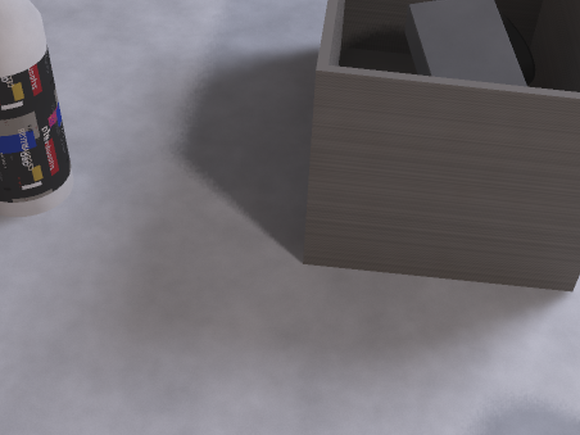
The distance from the surface at <466, 345> to the surface at <520, 109> is 16.8 centimeters.
From the viewpoint of this photo, the surface at <466, 163> is 50.4 centimeters away.
Along the camera's viewing axis, the surface at <520, 109> is 47.0 centimeters out.
Taking depth into account, the surface at <402, 159> and the surface at <466, 163> are 4.1 centimeters apart.
The range from the camera to the surface at <567, 94> is 46.2 centimeters.
The camera sees the surface at <402, 159> at a depth of 50.8 centimeters.
The surface at <57, 155> appears at a camera distance of 59.9 centimeters.
